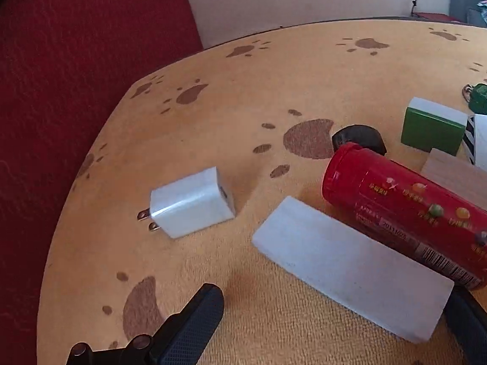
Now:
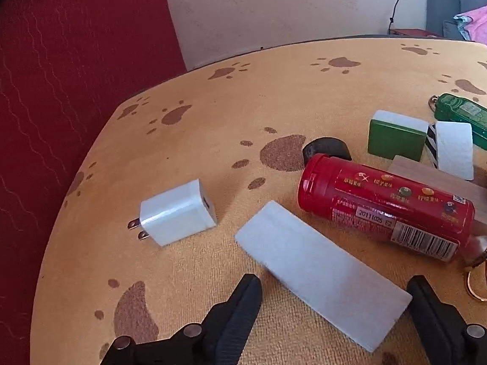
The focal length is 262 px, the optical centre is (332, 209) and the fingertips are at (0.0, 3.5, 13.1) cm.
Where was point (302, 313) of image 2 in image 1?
[330, 320]
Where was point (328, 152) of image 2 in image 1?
[359, 141]
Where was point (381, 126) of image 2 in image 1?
[417, 115]
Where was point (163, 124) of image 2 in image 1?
[178, 103]
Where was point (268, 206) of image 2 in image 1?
[289, 202]
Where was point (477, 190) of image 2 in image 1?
out of view
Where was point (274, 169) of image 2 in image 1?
[298, 156]
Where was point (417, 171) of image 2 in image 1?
[452, 172]
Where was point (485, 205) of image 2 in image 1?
out of view
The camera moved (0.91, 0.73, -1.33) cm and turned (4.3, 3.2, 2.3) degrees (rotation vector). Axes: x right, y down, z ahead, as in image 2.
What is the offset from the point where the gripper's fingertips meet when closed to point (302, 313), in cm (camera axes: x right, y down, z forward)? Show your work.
In image 1: (330, 320)
Lens distortion: small
Corrected for the turn = (330, 320) rotated by (-4.3, -3.2, -2.3) degrees = (320, 344)
Parallax in y = 344 - 313 = 31 px
Pixels from centre = 344 - 209 = 135 px
Depth = (focal length * move down - pixels from centre * move ahead) / parallax = (262 * 0.73 - 135 * (-1.33)) / 31 = (191.26 - (-179.55)) / 31 = 370.81 / 31 = 12.0 cm
Right of the camera ≈ -1.5 cm
Down from the camera ≈ 5.0 cm
From the fingertips = (right, down, depth) - fingertips = (-1.5, 5.0, 12.0) - (0.0, 3.5, 13.1) = (-1.5, 1.5, -1.1) cm
Between the fingers? maybe
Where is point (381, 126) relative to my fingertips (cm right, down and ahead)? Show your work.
In image 1: (417, 115)
Lens distortion: too large to triangulate
Depth ≈ 16.7 cm
Right of the camera ≈ 3.2 cm
Down from the camera ≈ -5.6 cm
From the fingertips = (right, down, depth) - fingertips = (3.2, -5.6, 16.7) - (0.0, 3.5, 13.1) = (3.2, -9.1, 3.6) cm
Between the fingers? no
